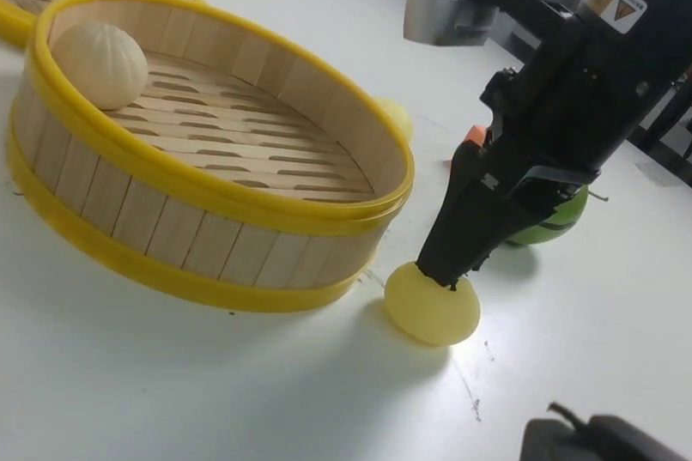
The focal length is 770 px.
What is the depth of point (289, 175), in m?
0.46
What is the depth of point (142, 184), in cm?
34.9
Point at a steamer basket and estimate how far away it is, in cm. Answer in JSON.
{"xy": [223, 188], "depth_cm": 34.7}
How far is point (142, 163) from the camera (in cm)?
34.4
